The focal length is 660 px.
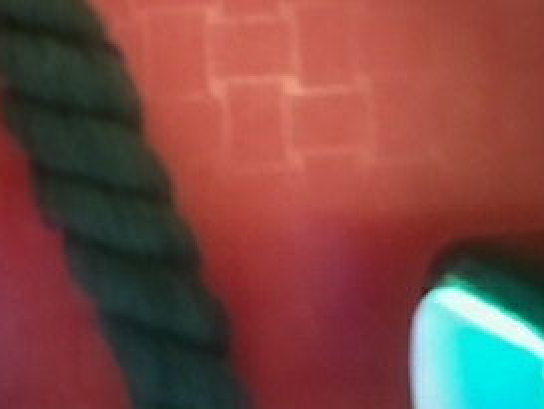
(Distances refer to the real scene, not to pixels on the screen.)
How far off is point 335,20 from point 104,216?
0.035 m

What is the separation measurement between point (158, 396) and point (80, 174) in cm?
2.3

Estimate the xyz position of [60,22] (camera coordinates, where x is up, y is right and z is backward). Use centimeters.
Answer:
(1.8, -2.1, -6.2)

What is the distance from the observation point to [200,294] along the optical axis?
67 mm

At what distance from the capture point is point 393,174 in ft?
0.258

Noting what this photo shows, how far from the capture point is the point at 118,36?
7.0cm

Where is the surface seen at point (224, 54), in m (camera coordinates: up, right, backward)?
(0.017, -0.005, -0.073)

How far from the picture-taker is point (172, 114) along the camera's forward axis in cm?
7.2

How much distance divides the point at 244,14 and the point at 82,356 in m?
0.042

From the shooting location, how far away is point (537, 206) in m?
0.083

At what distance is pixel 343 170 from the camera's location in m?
0.078

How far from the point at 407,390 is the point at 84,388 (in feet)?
0.122

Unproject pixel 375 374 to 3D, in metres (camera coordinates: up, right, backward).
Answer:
(-0.019, 0.012, -0.081)

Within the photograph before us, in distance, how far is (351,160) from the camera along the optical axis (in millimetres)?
78

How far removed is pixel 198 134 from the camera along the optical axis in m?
0.073

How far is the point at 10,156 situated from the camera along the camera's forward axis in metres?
0.070

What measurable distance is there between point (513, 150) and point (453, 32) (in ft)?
0.052
